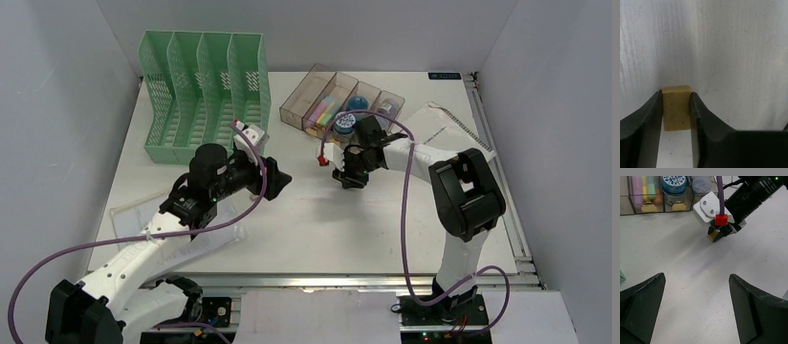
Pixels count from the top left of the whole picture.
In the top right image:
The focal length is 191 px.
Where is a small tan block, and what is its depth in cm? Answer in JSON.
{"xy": [677, 107], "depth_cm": 14.1}
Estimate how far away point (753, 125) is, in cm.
16.6
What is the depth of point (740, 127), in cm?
16.6
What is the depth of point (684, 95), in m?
0.139
